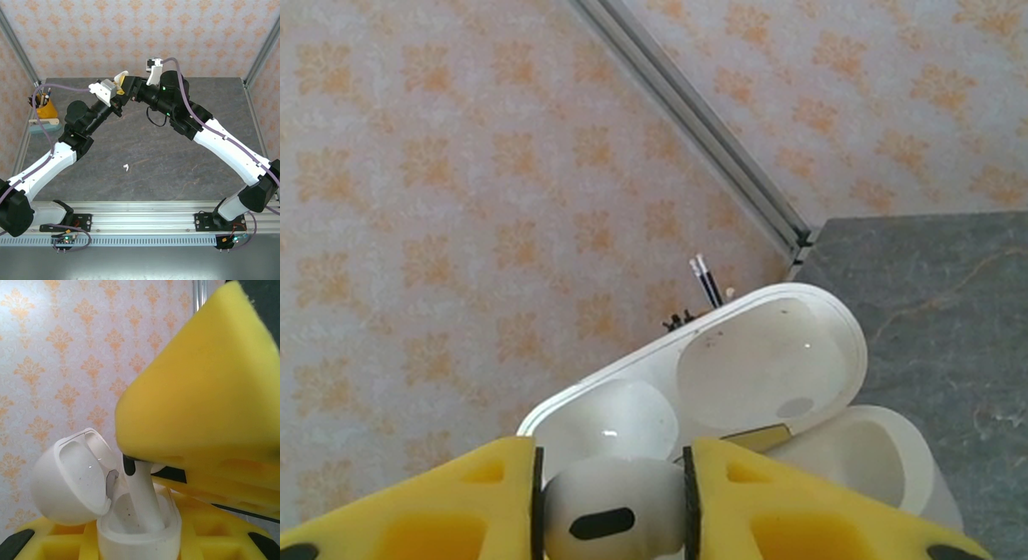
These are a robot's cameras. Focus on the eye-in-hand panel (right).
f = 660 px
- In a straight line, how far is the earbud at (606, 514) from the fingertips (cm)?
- 1.2 centimetres
